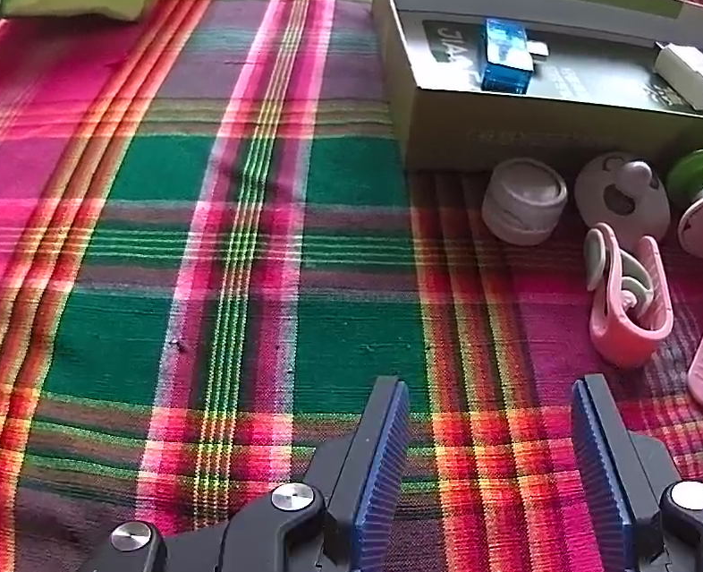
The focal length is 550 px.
What's the difference between how far the spot at pixel [400, 5] is and how far the spot at pixel [266, 292] is from the camera? Answer: 4.6 in.
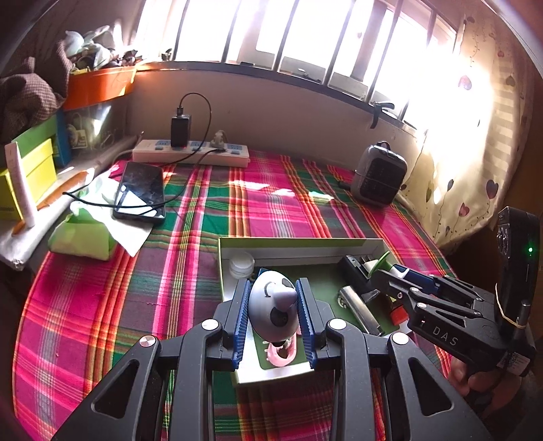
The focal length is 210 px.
What's the difference between how far the spot at pixel [291, 347] is and how far the spot at pixel [271, 291] is from the camera? Answer: 2.0 in.
